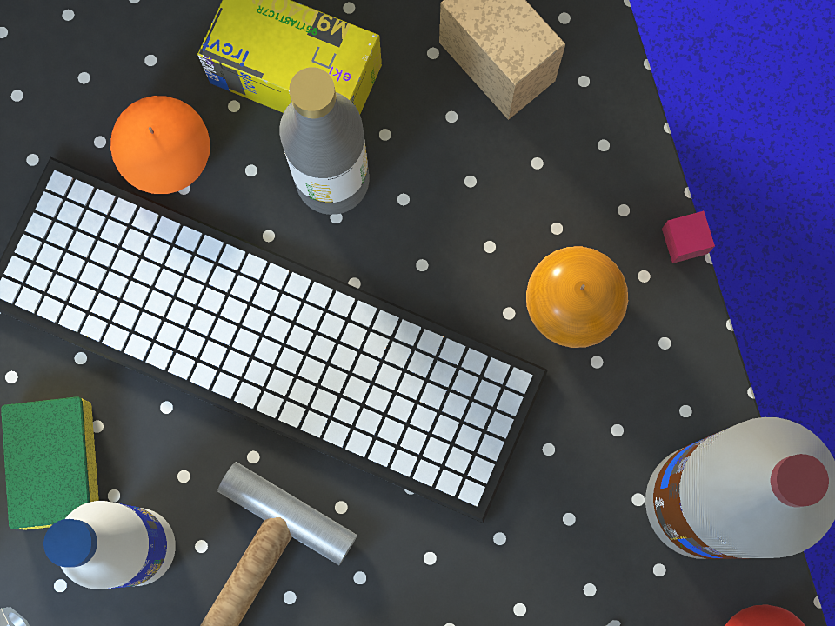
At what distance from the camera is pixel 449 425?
1154 mm

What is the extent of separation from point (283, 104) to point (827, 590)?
3.249ft

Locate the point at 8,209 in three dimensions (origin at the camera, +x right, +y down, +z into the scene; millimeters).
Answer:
(-331, -83, 1201)

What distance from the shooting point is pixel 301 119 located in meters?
1.00

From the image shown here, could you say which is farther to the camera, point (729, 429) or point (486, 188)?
point (486, 188)

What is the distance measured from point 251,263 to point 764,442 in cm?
45.3

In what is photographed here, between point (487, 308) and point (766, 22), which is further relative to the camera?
point (766, 22)

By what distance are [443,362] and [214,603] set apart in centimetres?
25.5

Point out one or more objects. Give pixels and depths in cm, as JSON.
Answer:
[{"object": "box", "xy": [283, 45], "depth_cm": 114.8}, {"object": "hammer", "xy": [270, 540], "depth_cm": 113.1}]

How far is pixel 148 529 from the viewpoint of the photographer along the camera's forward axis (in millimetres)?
1051

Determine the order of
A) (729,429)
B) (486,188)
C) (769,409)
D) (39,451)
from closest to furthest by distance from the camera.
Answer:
(729,429) → (39,451) → (486,188) → (769,409)

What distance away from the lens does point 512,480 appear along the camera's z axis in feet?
3.82

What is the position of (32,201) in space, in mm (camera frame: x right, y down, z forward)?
(-308, -89, 1188)

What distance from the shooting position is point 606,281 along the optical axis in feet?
3.68

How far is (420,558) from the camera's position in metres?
1.15

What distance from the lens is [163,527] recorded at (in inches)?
44.29

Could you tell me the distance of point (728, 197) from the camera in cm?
187.4

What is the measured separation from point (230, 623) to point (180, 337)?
22.5 centimetres
